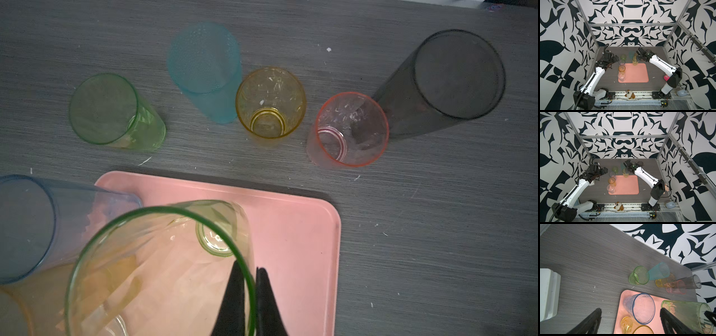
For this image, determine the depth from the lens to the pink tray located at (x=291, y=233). 28.8 centimeters
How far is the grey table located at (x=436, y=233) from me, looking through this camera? 28.8 centimeters
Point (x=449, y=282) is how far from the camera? 27.8 centimeters
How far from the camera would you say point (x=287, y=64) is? 32.4 centimeters
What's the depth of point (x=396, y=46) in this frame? 32.6 centimeters
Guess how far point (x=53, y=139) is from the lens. 31.3 centimeters
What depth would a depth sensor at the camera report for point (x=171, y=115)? 31.7 centimeters
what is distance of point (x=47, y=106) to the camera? 32.0 centimeters
